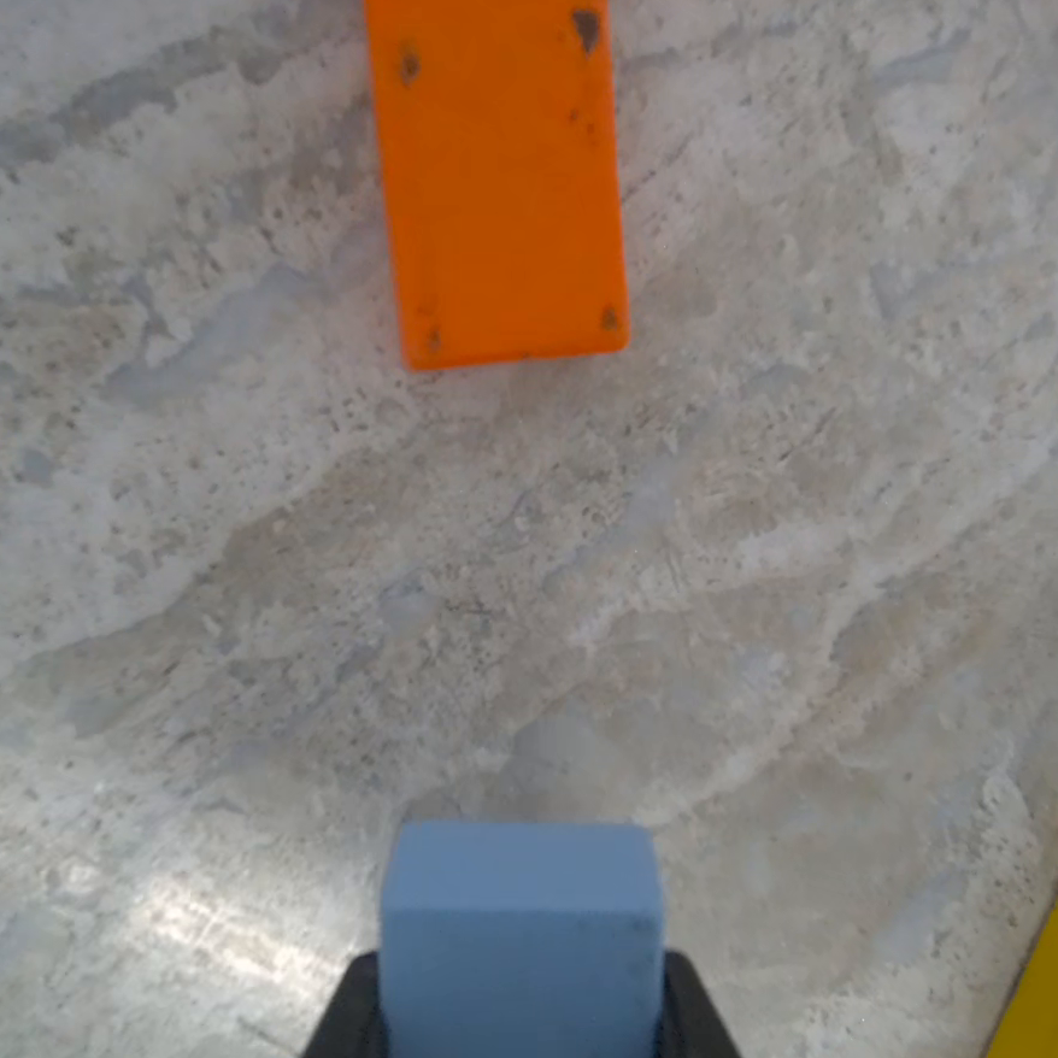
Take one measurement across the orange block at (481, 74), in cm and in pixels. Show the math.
Actual span ≈ 2.9 cm
Endpoints: (371, 82), (612, 66)
Span in the image = sqrt((612 - 371)^2 + (82 - 66)^2) = 242 px
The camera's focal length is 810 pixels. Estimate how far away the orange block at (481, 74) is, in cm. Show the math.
Depth = focal length * actual span / span in the image = 810 * 2.9 / 242 = 9.7 cm
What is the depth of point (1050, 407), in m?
0.133
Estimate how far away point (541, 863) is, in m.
0.088
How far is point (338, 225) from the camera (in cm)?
10.8
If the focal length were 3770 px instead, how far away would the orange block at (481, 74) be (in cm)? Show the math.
Depth = focal length * actual span / span in the image = 3770 * 2.9 / 242 = 45.2 cm
